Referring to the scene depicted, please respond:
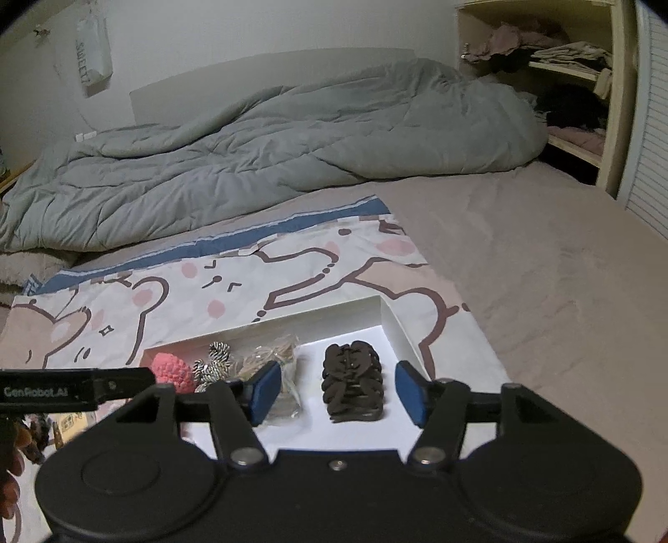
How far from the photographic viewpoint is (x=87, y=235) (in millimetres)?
605

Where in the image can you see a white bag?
(94, 54)

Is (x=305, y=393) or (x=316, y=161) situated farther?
(x=316, y=161)

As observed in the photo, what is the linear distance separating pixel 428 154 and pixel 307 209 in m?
0.368

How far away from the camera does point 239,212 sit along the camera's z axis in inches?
28.01

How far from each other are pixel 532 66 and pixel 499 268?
86.0 cm

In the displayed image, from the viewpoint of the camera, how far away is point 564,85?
792mm

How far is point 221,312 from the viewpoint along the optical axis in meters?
0.450

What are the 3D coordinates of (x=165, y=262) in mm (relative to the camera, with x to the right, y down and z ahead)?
(-350, -54, 547)

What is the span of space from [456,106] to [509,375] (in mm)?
861

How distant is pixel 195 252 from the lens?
1.939 ft

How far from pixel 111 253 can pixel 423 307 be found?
78.2 centimetres

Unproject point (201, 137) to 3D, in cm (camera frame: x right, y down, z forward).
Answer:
(-47.1, -51.6, 88.2)

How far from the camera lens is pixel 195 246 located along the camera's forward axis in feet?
2.018

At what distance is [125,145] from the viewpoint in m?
0.776

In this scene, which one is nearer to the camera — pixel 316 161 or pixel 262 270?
pixel 262 270

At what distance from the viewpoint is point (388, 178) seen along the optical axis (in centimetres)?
78.1

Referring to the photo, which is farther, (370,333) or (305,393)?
(370,333)
